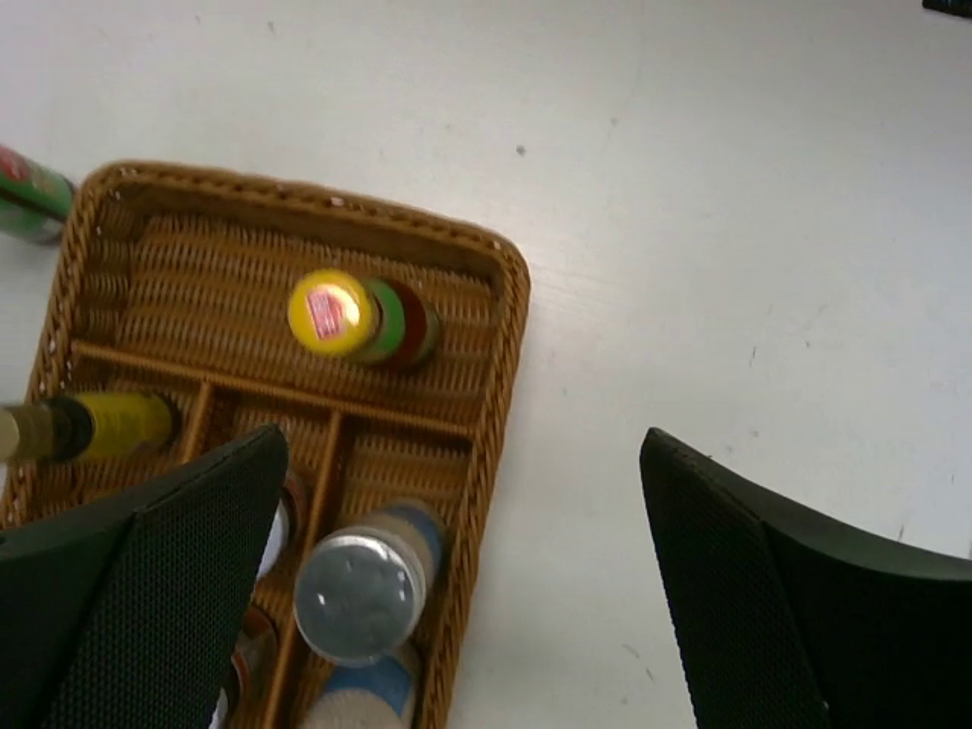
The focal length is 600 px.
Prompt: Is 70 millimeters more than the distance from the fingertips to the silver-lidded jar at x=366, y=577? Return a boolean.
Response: false

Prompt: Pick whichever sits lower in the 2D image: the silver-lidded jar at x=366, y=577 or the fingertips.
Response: the silver-lidded jar at x=366, y=577

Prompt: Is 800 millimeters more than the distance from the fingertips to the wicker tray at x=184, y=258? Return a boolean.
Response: true

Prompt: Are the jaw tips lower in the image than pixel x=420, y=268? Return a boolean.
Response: true

